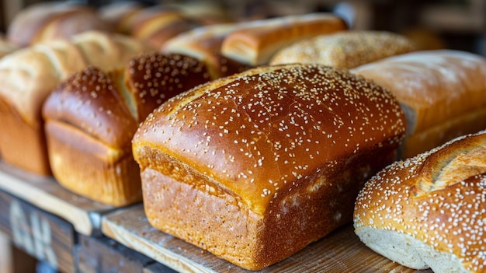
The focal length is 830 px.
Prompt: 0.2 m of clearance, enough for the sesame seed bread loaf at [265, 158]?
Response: yes

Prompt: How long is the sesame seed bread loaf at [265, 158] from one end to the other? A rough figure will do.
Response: 0.21 m

